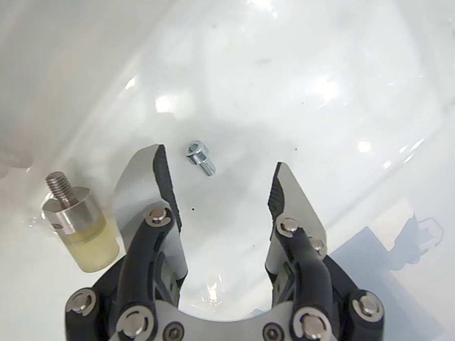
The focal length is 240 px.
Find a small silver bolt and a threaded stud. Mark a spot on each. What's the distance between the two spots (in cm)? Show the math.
Small silver bolt: pixel (201, 158), depth ≈ 13.6 cm
Threaded stud: pixel (78, 225), depth ≈ 12.4 cm
Offset in the image plane ≈ 7.4 cm
Depth offset = 13.6 − 12.4 = 1.2 cm
Straight-line distance = √(offset in the image plane² + depth offset²) = √(7.4² + 1.2²) = 7.5 cm
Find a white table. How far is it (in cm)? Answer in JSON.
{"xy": [309, 52], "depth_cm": 12.5}
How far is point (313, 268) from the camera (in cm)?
7.5
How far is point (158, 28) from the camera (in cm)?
10.8
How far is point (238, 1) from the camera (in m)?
0.109
